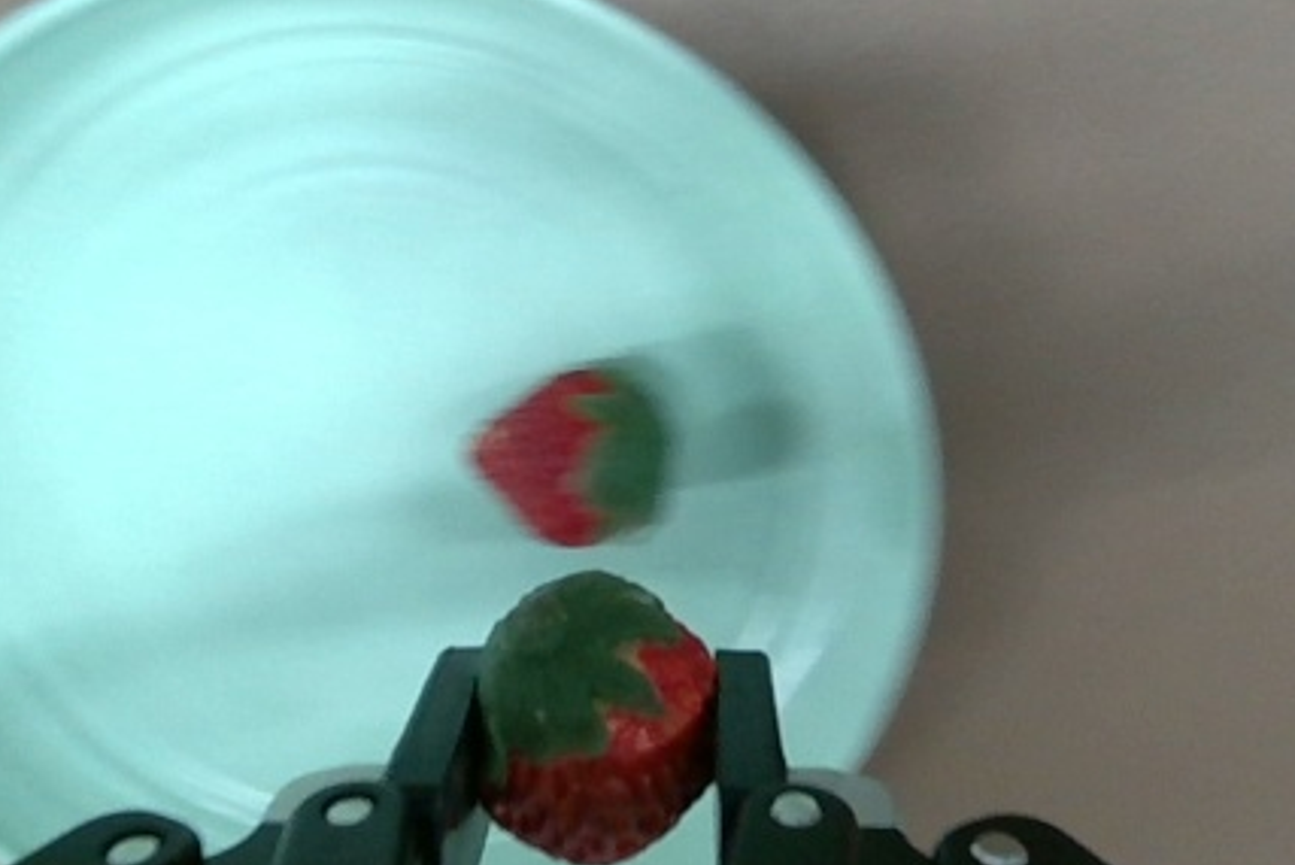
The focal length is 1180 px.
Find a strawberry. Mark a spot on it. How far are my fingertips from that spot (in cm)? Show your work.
Where the fingertips would meet: at (600, 718), depth ≈ 16.4 cm
Strawberry: at (592, 726), depth ≈ 13.4 cm
Ahead = object depth - fingertip depth = 13.4 - 16.4 = -3.0 cm
Right of the fingertips ≈ 0.1 cm
Down from the fingertips ≈ -1.1 cm
Straight-line distance = sqrt(ahead^2 + right^2 + down^2) = sqrt((-3.0)^2 + 0.1^2 + (-1.1)^2) = 3.2 cm
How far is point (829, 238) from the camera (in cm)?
19.2
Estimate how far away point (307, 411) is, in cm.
22.0
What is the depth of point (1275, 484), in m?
0.229
